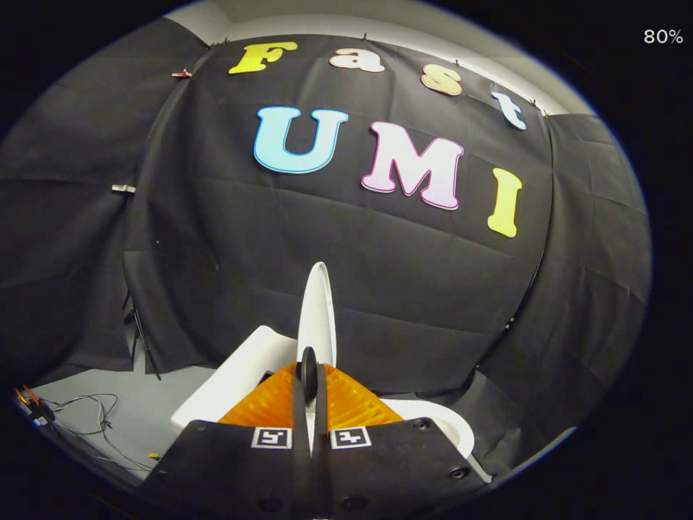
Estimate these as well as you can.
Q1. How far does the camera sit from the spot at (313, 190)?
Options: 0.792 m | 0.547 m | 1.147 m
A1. 0.792 m

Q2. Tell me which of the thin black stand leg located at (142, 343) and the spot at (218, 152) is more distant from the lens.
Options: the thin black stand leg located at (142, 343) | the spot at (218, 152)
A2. the thin black stand leg located at (142, 343)

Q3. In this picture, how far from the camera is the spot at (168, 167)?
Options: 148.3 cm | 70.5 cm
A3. 70.5 cm

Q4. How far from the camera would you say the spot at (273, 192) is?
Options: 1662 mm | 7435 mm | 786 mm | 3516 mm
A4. 786 mm

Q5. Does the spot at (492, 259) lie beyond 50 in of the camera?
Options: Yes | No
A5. No

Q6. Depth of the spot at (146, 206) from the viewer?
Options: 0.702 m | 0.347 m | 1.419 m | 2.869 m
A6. 0.702 m

